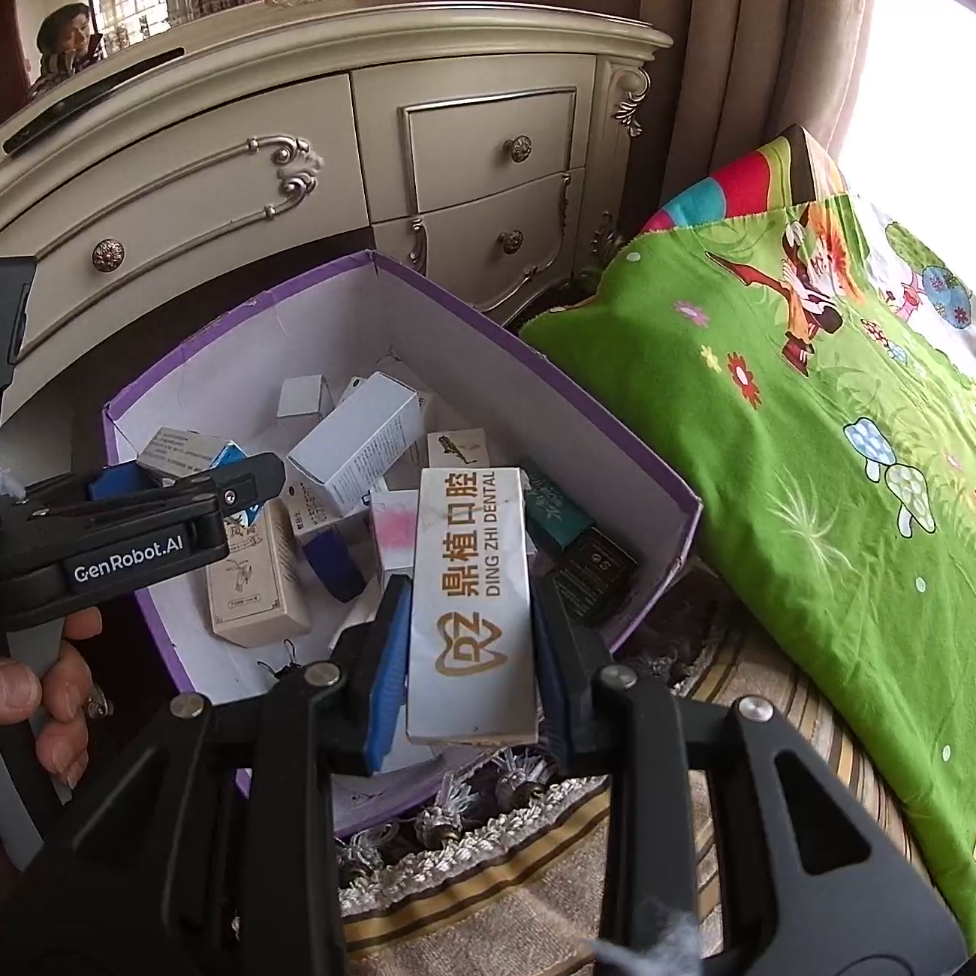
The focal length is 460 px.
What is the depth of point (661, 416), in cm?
22.2
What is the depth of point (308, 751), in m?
0.057
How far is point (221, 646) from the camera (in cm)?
23.8
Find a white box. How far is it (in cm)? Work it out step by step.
Position in the image: (375, 425)
Edges: (312, 490), (413, 389)
Size in the image = sqrt((413 - 312)**2 + (490 - 389)**2) = 143 px
Actual size ~ 8.7 cm
Depth = focal length * actual size / size in the image = 460 * 8.7 / 143 = 28.0 cm
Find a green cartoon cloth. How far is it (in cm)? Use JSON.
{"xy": [813, 486], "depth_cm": 21.1}
